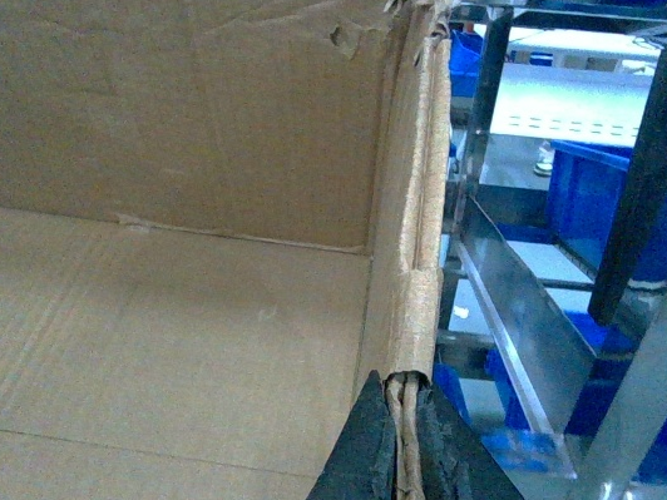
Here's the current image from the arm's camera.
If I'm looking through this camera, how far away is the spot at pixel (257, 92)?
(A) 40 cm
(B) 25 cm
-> B
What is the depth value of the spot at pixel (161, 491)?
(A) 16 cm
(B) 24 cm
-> B
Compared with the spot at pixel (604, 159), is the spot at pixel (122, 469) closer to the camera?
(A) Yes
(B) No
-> A
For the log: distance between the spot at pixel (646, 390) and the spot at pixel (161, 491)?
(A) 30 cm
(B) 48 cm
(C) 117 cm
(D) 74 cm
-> A
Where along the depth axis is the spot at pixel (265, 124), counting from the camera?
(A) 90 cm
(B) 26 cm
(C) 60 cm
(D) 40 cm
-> B
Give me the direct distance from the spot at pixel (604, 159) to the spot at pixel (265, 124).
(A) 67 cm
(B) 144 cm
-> A
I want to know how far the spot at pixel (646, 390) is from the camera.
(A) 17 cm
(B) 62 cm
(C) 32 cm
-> C
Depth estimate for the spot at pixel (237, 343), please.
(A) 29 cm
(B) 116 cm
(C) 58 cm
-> A
